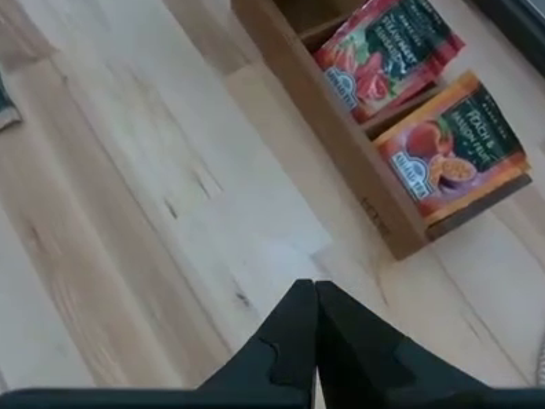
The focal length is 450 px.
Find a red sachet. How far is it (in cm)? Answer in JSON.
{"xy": [387, 44], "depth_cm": 28.5}
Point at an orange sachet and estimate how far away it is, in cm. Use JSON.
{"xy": [449, 142], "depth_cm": 26.8}
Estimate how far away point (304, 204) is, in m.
0.31
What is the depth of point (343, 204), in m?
0.32
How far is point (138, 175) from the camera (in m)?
0.31
